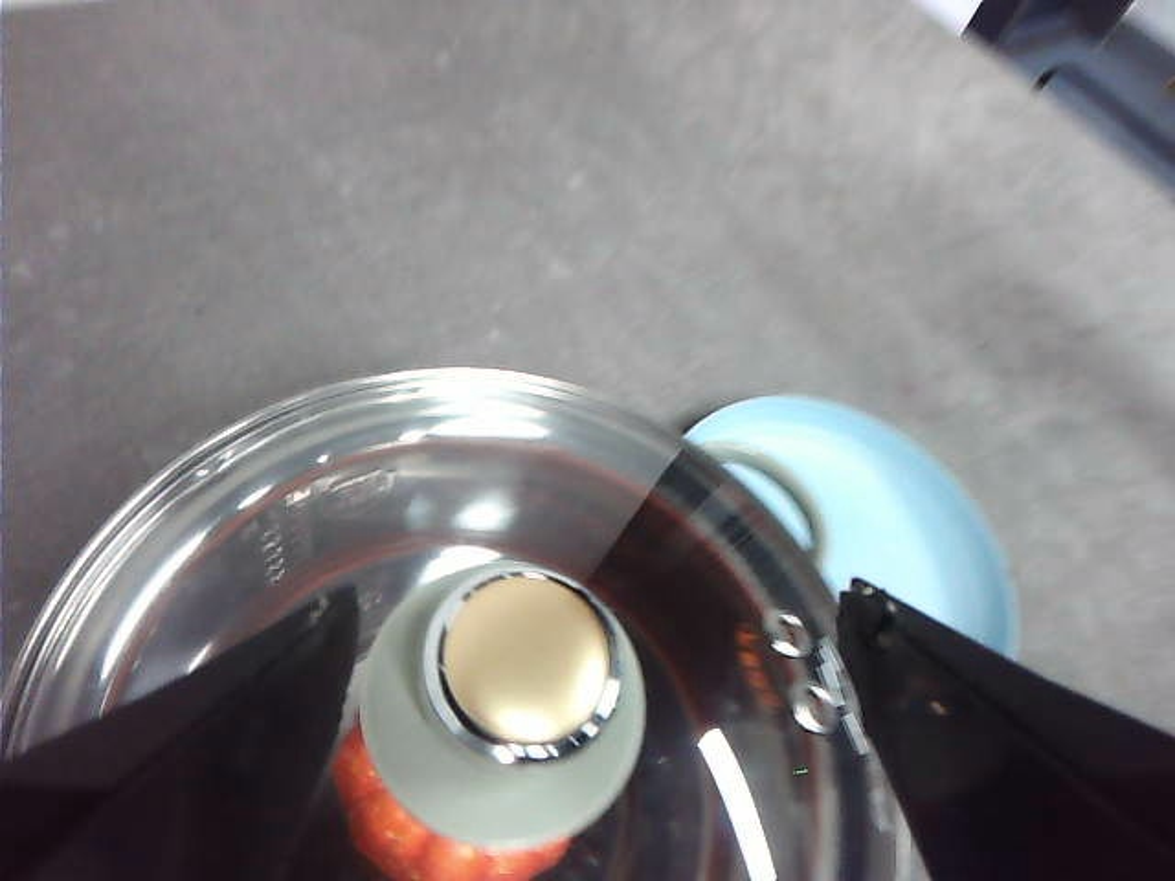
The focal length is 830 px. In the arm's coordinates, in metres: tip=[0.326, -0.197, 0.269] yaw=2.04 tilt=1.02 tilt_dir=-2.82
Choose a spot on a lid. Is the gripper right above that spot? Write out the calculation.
Lid: pixel (597, 680)
Spot straight below the gripper: (538, 733)
Offset right in the picture ≈ 0.013 m
Offset up in the picture ≈ 0.012 m
Picture right, in the arm's axes = (cos(yaw), sin(yaw)) = (cos(2.04), sin(2.04)) = (-0.452, 0.892)
Picture up, in the arm's axes = (-sin(yaw), cos(yaw)) = (-0.892, -0.452)
Move = offset right × picture right + offset up × picture up = 0.013 × (-0.452, 0.892) + 0.012 × (-0.892, -0.452) = (-0.017, 0.006) m
Target = tip + move = (0.326, -0.197) + (-0.017, 0.006) = (0.309, -0.191) m
Length of the move = √((-0.017)² + 0.006²) = 0.018 m
Lined up (within 0.02 m)? 0.018 < 0.02, so yes
